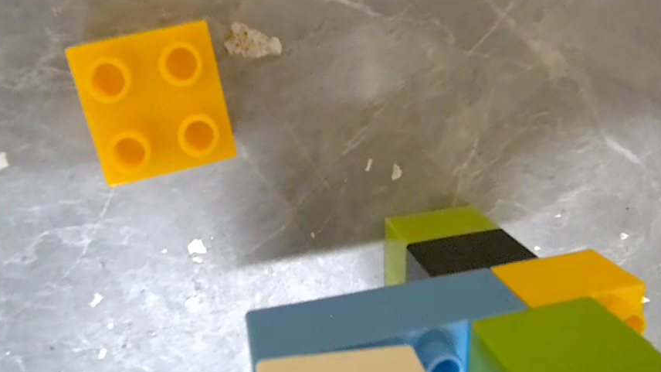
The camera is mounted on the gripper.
Could you tell me whether the yellow lego brick near <147, 79> would fit into a gap 6 cm wide? Reply YES or NO.
Answer: YES
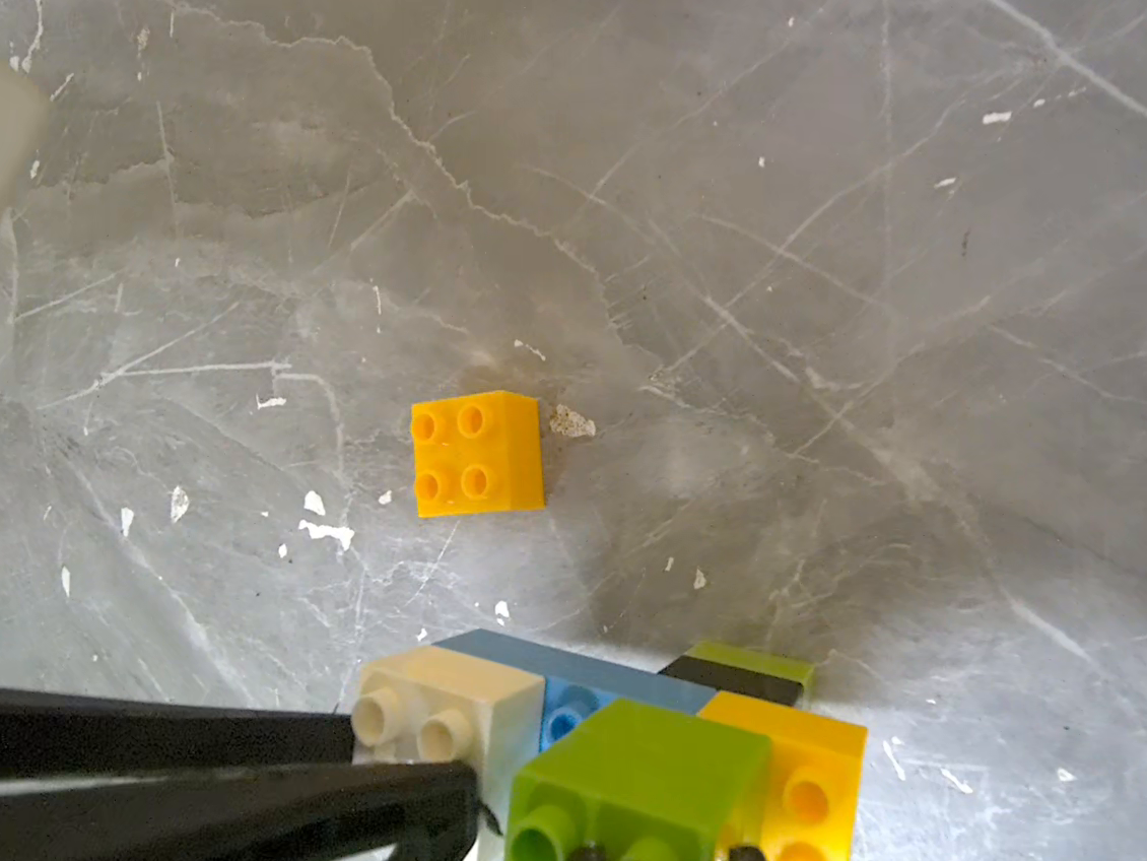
Could you tell me whether the yellow brick near <481, 472> would fit into a gap 2 cm wide? Reply YES or NO.
Answer: NO
